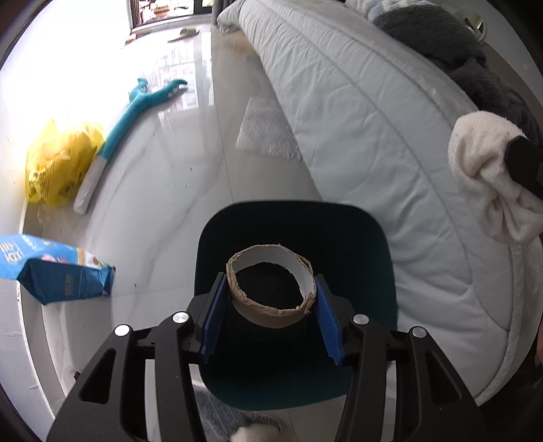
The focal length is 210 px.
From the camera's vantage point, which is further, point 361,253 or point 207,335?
point 361,253

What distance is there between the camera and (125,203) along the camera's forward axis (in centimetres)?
47.2

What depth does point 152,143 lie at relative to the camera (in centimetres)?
55.1

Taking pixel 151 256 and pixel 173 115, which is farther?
pixel 173 115

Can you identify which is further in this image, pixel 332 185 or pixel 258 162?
pixel 258 162

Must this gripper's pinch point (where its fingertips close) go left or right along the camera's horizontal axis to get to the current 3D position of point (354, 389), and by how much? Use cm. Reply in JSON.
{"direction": "right", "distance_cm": 2.6}

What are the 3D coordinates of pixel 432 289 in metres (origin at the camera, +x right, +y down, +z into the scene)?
(0.165, 0.065, 0.156)

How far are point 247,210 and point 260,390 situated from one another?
0.665 ft

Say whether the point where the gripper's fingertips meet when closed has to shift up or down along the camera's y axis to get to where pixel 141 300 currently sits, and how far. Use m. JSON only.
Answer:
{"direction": "down", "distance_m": 0.143}

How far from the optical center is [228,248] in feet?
0.708

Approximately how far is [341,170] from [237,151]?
39.0 cm

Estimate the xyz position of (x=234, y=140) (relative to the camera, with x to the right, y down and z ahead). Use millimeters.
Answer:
(-109, -260, 599)

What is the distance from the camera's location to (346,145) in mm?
256

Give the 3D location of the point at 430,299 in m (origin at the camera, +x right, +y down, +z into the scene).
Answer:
(0.164, 0.076, 0.157)

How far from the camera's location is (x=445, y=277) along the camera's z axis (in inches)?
5.69

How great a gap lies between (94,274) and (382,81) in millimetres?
622

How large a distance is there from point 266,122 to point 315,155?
39.4cm

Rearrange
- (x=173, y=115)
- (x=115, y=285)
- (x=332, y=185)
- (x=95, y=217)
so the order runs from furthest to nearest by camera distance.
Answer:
(x=173, y=115), (x=95, y=217), (x=115, y=285), (x=332, y=185)

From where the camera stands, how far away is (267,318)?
98 mm

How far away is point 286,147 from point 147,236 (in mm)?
475

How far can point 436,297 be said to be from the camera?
0.491 feet

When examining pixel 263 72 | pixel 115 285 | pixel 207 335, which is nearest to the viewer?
pixel 207 335

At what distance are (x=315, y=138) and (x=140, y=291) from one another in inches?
19.47

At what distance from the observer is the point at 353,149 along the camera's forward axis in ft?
0.806

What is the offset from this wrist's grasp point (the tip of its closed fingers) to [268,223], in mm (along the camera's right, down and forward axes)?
(-1, -36, 96)

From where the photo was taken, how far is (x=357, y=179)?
0.254 meters

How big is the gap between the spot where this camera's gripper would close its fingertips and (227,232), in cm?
9.8
